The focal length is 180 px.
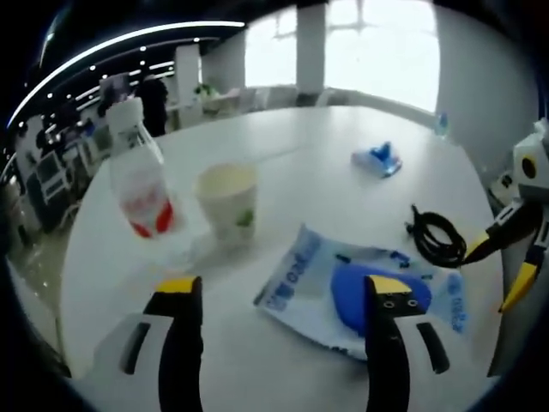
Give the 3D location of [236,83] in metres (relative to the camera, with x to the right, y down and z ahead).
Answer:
(-1.210, -3.105, 3.994)

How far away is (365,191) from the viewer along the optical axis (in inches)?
11.87

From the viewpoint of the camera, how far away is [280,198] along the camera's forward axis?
0.925 ft

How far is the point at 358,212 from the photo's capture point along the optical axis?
0.255 metres

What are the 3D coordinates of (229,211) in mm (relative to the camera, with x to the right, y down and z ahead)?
(-48, 10, 163)

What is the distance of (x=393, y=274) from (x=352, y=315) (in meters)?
0.072

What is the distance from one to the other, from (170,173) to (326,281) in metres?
0.385

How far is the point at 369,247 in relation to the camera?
186 mm

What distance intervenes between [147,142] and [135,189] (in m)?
0.037

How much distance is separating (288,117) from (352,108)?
3.013ft

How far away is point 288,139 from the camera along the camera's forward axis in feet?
1.721

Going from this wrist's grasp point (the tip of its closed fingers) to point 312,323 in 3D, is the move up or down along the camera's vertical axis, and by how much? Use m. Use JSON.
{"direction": "down", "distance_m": 0.049}

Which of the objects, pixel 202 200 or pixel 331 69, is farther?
pixel 331 69

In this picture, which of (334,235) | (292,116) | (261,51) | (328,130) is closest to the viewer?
(334,235)

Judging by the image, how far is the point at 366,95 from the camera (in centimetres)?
199.3

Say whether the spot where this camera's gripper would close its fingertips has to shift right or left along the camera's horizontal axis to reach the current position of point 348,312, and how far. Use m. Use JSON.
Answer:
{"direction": "right", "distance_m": 0.058}

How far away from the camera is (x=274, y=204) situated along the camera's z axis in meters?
0.269

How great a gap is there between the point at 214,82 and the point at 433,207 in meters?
6.251

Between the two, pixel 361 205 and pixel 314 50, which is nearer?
pixel 361 205

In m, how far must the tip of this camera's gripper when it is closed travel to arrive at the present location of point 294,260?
0.041

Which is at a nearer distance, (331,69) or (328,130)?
(328,130)

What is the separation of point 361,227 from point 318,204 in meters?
0.073

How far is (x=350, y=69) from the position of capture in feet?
6.502

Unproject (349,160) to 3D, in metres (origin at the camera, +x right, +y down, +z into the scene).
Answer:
(0.163, -0.099, 0.412)

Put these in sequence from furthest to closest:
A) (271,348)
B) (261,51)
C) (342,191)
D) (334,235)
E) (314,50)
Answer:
(261,51), (314,50), (342,191), (334,235), (271,348)

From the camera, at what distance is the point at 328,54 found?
2.079 meters

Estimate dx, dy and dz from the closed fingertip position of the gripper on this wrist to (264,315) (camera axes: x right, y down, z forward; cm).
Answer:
(-1.3, 5.1, 1.4)
